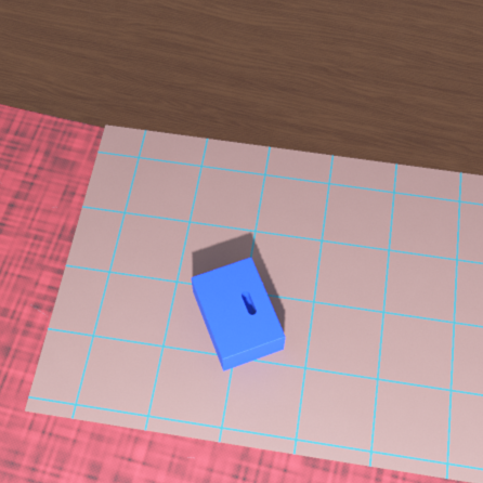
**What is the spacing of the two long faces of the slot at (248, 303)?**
0.3 inches

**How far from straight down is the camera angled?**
27°

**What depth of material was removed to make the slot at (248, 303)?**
0.5 inches

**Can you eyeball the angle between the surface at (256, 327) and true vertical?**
90°

